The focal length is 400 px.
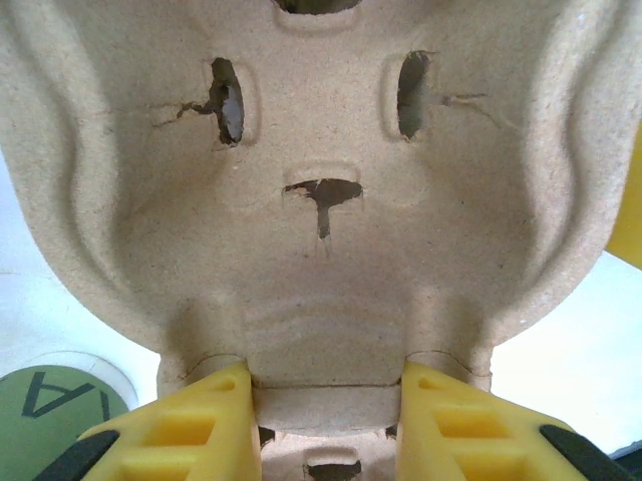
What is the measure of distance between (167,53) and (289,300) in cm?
5.5

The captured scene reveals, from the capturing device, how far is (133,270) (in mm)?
79

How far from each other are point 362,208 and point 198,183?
41 millimetres

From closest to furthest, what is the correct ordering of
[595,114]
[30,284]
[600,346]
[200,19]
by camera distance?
[595,114] → [200,19] → [30,284] → [600,346]

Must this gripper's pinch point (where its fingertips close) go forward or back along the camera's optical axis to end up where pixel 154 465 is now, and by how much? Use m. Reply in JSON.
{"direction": "back", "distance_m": 0.034}

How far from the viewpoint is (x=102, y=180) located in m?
0.07

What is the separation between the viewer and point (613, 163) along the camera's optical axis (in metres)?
0.07

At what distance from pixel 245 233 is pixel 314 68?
4.3 centimetres

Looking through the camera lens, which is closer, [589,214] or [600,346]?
[589,214]

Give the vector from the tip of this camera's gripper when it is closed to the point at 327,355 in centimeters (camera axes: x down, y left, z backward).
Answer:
(-1.1, 0.0, 1.3)

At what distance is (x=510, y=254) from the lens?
0.08 metres

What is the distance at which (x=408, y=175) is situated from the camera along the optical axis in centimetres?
10.1

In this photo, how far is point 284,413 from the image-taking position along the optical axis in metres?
0.08

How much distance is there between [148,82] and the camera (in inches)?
2.92

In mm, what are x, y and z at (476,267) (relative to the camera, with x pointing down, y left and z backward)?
(6, -33, -83)

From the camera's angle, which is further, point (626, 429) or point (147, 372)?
point (626, 429)

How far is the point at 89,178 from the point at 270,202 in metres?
0.04

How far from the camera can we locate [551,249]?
0.238ft

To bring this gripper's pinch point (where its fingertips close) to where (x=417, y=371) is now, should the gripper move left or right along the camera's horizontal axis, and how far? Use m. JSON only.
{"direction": "right", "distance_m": 0.019}

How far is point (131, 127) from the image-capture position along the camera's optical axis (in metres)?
0.07

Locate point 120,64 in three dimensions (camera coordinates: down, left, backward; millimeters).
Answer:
(-30, 34, -67)

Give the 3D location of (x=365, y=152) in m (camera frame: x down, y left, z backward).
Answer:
(-0.022, -0.011, -0.101)

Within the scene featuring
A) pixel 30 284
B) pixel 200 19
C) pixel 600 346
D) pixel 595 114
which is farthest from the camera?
pixel 600 346

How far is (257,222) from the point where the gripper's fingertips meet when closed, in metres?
0.04

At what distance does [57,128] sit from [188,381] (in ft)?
0.20

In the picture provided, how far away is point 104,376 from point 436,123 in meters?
0.18

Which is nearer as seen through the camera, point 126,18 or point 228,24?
point 126,18
